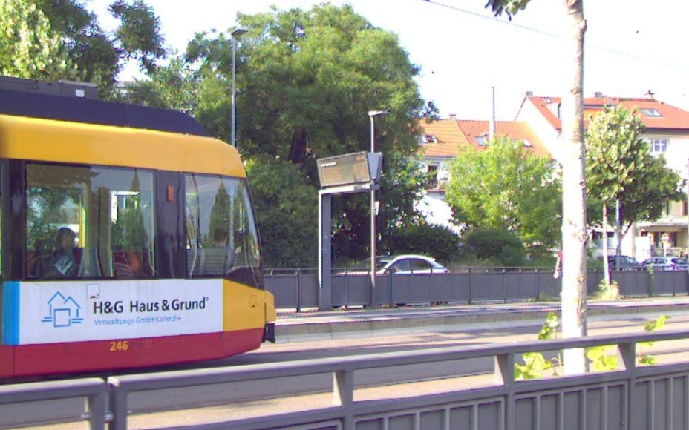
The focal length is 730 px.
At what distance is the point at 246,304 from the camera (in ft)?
31.2

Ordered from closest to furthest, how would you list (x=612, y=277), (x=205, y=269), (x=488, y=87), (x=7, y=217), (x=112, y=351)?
(x=7, y=217)
(x=112, y=351)
(x=205, y=269)
(x=612, y=277)
(x=488, y=87)

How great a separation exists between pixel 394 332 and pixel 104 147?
7.81 metres

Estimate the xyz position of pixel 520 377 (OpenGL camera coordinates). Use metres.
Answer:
(2.10, -1.94, -9.53)

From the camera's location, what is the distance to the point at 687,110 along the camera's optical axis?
7961cm

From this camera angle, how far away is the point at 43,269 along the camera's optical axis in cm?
751

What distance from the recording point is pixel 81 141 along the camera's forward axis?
25.8 ft

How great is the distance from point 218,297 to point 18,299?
2.59 meters

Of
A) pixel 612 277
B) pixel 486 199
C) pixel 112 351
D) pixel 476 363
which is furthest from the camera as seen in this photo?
pixel 486 199

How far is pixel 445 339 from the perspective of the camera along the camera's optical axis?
13.1m

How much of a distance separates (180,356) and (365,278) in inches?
380

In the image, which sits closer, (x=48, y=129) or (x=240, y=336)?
(x=48, y=129)

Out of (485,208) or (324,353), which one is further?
(485,208)

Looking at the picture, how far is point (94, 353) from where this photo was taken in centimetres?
777

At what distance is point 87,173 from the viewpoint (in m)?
10.1

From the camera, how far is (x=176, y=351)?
858cm

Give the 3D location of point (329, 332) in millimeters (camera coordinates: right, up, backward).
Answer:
(-310, -2082, -13612)

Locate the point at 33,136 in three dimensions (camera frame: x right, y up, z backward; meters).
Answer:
(-3.35, 0.84, -7.50)

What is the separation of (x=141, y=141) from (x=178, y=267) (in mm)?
1560

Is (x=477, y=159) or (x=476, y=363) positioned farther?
(x=477, y=159)

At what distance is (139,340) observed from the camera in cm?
817

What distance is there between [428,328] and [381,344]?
2.72 m

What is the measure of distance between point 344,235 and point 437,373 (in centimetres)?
2728
